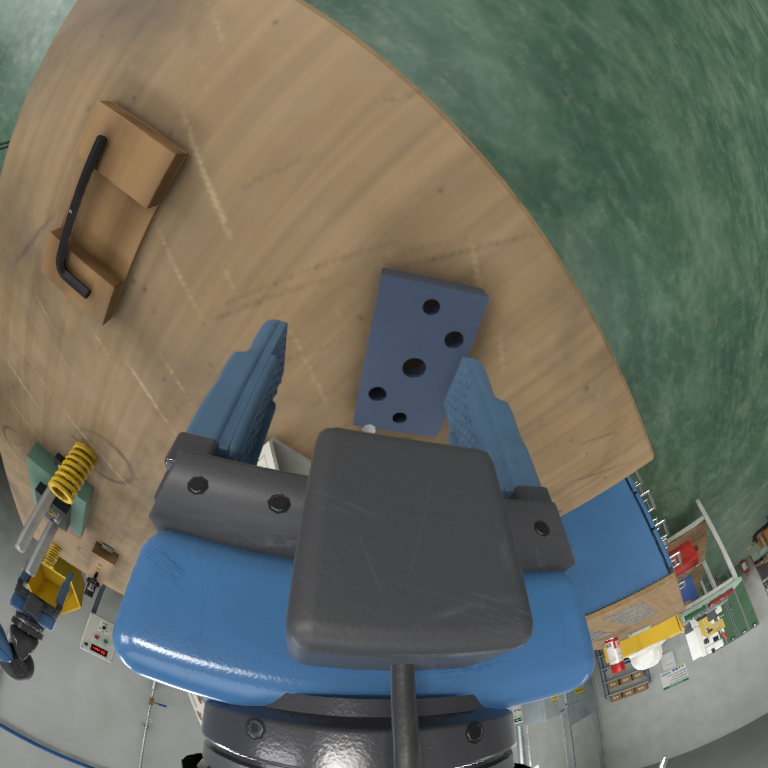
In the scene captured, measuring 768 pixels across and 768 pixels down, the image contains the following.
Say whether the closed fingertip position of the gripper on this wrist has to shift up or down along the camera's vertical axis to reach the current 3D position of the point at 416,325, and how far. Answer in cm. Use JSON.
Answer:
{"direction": "up", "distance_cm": 2.1}

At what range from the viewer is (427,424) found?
0.219 m

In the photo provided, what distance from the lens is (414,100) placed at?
12.2cm

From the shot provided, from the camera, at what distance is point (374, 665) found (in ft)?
0.119

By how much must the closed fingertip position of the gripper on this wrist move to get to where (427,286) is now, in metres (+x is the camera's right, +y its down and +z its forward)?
(0.027, -0.039, 0.007)

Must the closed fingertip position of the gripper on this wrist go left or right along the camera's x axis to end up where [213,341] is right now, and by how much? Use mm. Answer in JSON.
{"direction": "left", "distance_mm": 101}

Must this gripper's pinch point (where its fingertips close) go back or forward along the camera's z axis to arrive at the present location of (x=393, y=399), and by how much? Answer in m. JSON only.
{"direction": "forward", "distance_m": 0.049}

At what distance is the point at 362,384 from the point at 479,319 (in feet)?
0.248

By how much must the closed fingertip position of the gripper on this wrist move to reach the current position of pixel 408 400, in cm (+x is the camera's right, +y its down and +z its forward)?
(2.1, 1.9, 5.0)

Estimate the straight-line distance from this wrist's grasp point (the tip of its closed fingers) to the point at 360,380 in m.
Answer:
0.050

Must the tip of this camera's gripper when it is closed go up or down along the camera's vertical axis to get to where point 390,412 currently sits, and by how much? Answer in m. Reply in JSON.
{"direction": "down", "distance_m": 0.027}

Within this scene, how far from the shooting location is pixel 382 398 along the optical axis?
0.209m

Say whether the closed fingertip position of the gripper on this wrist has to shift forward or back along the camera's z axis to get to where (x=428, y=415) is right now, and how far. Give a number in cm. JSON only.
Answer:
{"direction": "forward", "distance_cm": 5.7}

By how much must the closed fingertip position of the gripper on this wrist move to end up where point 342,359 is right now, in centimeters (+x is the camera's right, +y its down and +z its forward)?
(-1.9, -0.6, 4.8)

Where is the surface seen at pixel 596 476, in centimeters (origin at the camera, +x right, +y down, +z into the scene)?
(20.2, 8.8, 28.0)

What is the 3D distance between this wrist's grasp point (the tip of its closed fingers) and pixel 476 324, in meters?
0.062

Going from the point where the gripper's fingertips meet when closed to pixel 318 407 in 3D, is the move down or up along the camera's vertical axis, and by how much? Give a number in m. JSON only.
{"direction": "down", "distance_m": 0.025}

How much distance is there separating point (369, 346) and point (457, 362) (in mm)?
50

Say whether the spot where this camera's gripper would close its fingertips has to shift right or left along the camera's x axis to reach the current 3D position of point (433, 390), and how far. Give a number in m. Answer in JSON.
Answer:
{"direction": "right", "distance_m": 0.035}

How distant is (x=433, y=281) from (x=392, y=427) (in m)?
0.097
